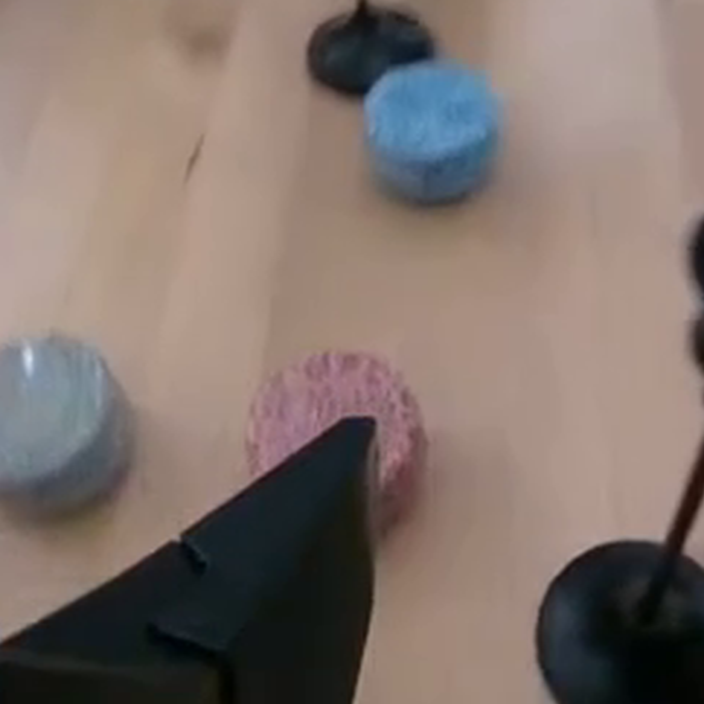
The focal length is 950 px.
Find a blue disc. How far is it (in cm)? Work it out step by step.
Pixel: (432, 106)
Edge pixels: (433, 62), (433, 202)
Size in pixels = 202 − 62 = 140 px
True size ≈ 6.8 cm
Depth = focal length × true size ÷ size in pixels = 950 × 6.8 ÷ 140 = 46.1 cm
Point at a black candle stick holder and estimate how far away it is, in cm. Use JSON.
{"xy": [638, 624], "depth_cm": 31.0}
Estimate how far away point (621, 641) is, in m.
0.31
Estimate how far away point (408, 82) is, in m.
0.44
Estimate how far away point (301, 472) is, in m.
0.09
